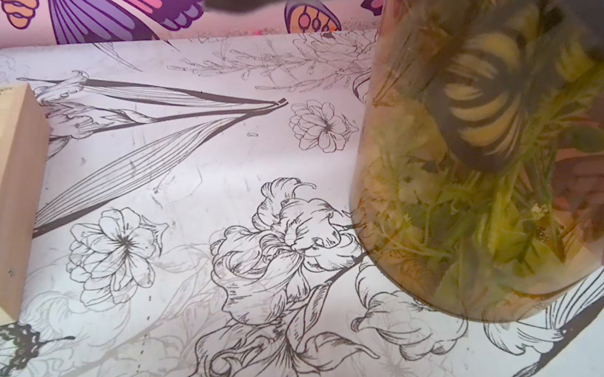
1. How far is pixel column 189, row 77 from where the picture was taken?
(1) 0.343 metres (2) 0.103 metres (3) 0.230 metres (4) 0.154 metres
1
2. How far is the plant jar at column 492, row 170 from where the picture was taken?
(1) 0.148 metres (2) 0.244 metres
1
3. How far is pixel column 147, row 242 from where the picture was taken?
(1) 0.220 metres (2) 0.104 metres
1
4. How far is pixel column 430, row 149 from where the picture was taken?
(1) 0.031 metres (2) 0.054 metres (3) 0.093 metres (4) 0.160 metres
4
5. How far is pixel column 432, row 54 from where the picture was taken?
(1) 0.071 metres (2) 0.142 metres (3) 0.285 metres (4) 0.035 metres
2
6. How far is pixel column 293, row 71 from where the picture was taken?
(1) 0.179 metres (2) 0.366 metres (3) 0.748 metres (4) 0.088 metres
2
